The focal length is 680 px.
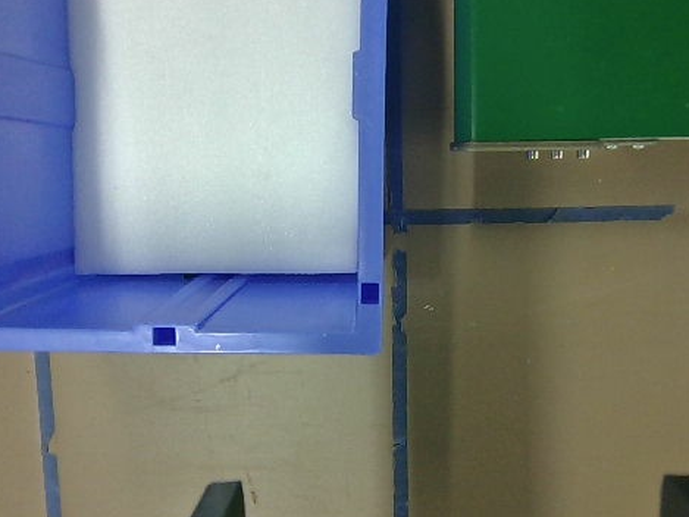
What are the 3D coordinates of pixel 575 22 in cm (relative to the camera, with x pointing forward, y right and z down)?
(36.4, 12.7, -13.0)

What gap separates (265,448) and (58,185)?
0.22m

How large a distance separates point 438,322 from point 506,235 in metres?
0.07

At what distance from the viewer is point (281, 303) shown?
0.38m

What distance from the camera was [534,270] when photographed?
456mm

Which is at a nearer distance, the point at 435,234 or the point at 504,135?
the point at 504,135

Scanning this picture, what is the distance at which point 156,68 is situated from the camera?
414 millimetres

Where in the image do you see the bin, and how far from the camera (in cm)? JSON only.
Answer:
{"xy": [9, 191], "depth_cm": 36.2}

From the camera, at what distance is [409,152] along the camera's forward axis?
44.9cm

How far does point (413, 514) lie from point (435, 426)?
68mm

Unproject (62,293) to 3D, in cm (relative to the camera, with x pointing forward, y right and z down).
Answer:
(40.2, -16.1, 2.0)

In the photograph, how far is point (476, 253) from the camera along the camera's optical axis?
457 mm

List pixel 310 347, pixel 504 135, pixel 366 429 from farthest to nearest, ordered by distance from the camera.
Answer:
pixel 366 429, pixel 504 135, pixel 310 347

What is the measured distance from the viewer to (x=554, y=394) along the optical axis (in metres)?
0.47

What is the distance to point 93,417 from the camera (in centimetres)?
49.1

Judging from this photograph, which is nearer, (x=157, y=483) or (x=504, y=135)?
(x=504, y=135)

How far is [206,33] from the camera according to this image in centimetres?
41.0

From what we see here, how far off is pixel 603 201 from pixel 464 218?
0.308ft
